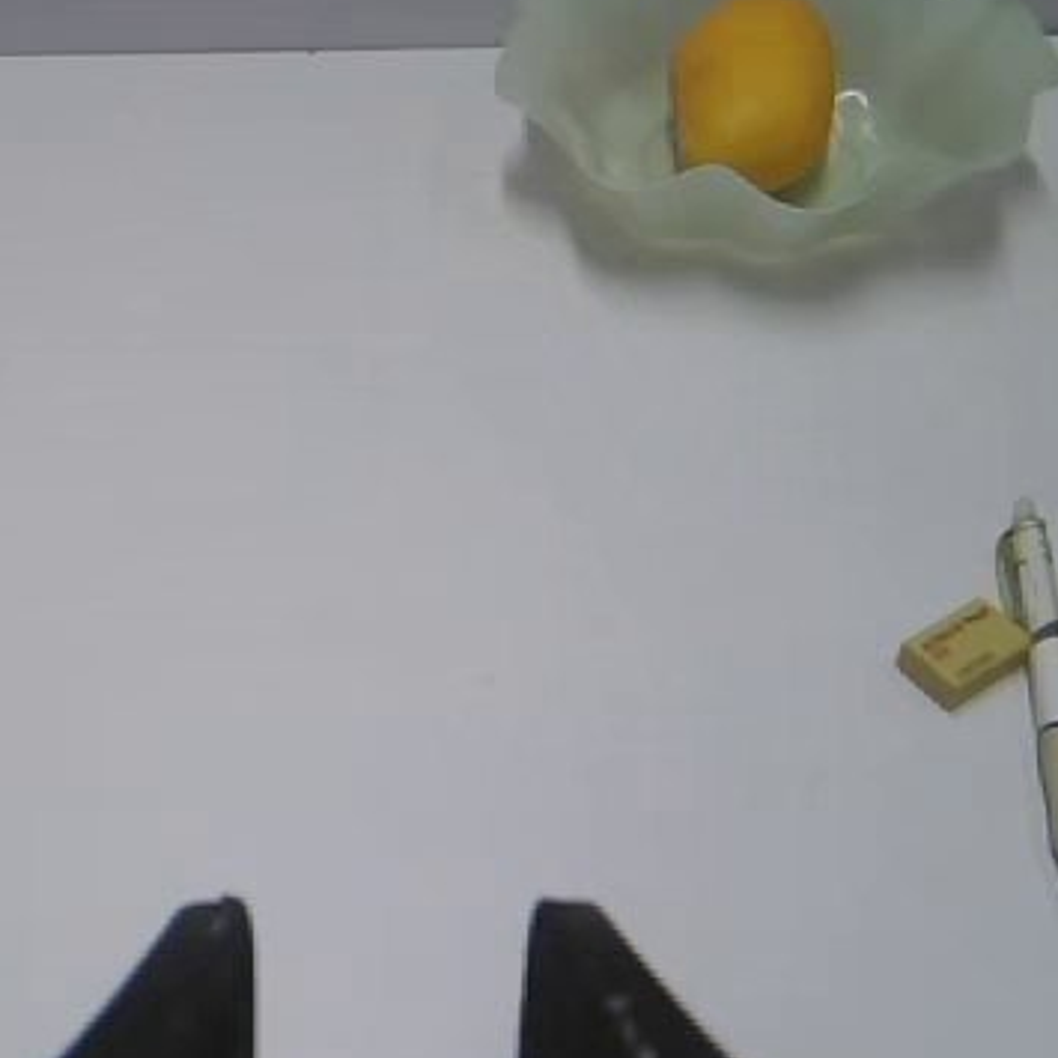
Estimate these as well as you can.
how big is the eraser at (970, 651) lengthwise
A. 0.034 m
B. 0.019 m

A

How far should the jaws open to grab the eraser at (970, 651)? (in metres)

0.023 m

